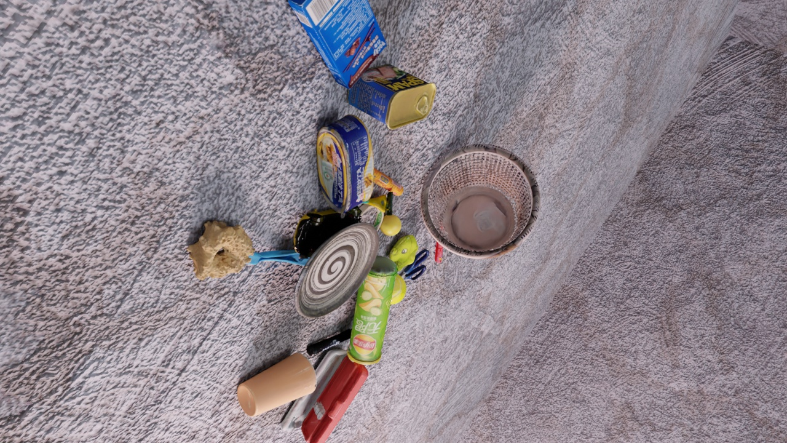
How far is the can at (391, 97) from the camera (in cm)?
80.4
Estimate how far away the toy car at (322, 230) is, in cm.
88.7
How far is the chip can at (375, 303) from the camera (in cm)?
110.6
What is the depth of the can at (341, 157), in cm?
81.4
